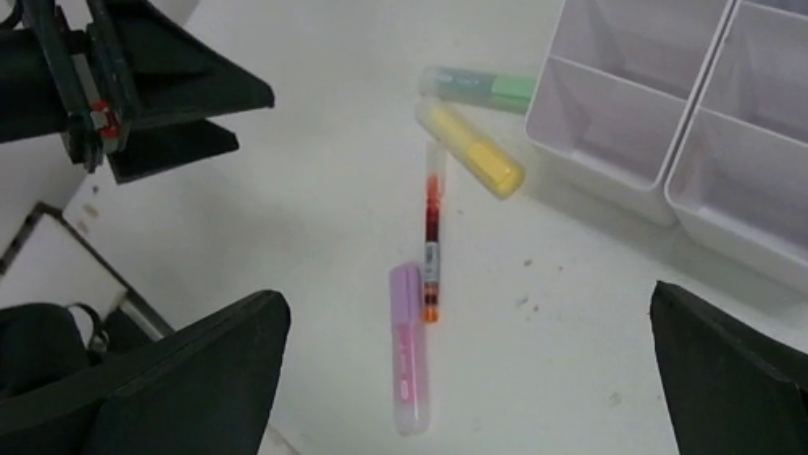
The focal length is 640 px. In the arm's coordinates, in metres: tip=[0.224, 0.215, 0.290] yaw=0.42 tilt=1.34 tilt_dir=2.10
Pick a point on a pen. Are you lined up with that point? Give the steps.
Pen: pixel (434, 150)
Where the gripper would land, going straight down: (675, 429)
Offset right in the image ≈ -0.157 m
Offset up in the image ≈ 0.220 m
Image right, in the arm's axes = (cos(yaw), sin(yaw)) = (cos(0.42), sin(0.42)) = (0.913, 0.408)
Image up, in the arm's axes = (-sin(yaw), cos(yaw)) = (-0.408, 0.913)
Move = offset right × image right + offset up × image up = -0.157 × (0.913, 0.408) + 0.220 × (-0.408, 0.913) = (-0.233, 0.137) m
New position = tip + move = (0.224, 0.215) + (-0.233, 0.137) = (-0.009, 0.352) m
Length of the move = √((-0.233)² + 0.137²) = 0.270 m
Lined up (within 0.02 m)? 0.270 ≥ 0.02, so no
